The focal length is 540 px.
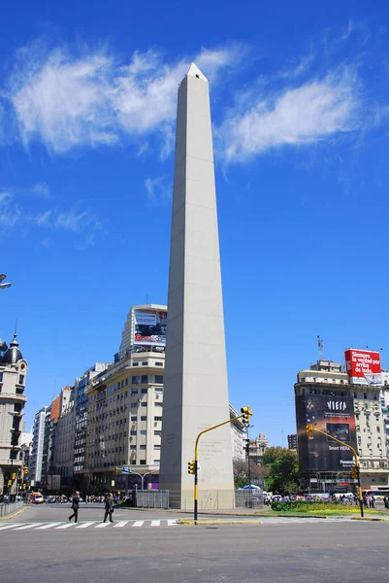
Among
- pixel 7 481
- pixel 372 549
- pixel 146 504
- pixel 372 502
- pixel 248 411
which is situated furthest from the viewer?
pixel 7 481

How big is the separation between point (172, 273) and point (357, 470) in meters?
20.9

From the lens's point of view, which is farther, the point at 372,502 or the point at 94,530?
the point at 372,502

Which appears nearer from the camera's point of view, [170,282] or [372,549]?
[372,549]

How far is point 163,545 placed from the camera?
16.0 m

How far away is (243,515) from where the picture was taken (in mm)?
32375

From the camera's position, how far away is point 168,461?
40969 mm

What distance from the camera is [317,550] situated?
49.6 ft

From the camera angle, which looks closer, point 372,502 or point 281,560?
point 281,560

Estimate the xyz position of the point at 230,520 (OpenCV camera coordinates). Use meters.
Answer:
(1.93, 12.27, 28.88)

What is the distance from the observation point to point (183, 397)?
131 feet

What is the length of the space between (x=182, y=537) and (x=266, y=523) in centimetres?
1039

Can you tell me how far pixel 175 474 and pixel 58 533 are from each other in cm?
1979

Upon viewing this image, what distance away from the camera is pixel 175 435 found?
40.3 m

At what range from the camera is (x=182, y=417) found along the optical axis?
1550 inches

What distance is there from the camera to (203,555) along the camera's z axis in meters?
13.8

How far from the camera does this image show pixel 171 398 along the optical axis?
42.0 m

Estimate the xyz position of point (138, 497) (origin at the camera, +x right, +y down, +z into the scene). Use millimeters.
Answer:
(-4410, 16080, 42125)

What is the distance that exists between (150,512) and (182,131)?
3111cm

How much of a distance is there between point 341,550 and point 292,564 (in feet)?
11.8

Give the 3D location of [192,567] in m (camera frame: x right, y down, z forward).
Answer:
(-0.04, 5.97, 11.63)

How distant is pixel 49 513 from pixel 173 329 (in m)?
16.9

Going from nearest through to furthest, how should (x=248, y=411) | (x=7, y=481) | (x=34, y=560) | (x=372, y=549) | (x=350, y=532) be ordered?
(x=34, y=560) → (x=372, y=549) → (x=350, y=532) → (x=248, y=411) → (x=7, y=481)
